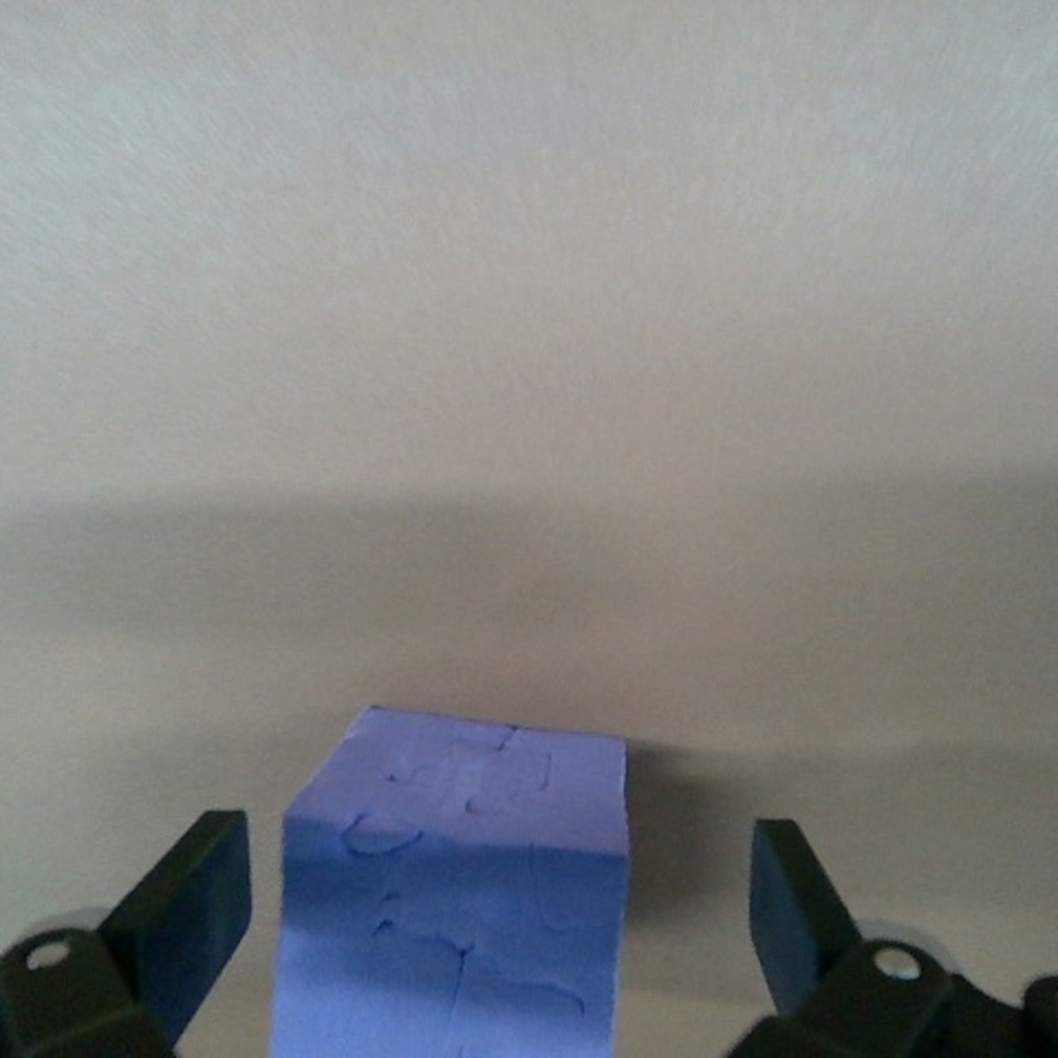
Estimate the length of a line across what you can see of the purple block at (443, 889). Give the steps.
Physical size ≈ 5.7 cm
Endpoints: (286, 880), (625, 900)
Apparent size = √((625 − 286)² + (900 − 880)²) = 340 px
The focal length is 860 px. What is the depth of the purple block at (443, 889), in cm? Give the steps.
Distance from the camera = focal length × physical size ÷ apparent size = 860 × 5.7 ÷ 340 = 14.4 cm
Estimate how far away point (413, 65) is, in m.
0.17
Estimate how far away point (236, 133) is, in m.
0.17
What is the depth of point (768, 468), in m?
0.18
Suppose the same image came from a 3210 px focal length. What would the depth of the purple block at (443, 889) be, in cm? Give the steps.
Distance from the camera = focal length × physical size ÷ apparent size = 3210 × 5.7 ÷ 340 = 53.8 cm
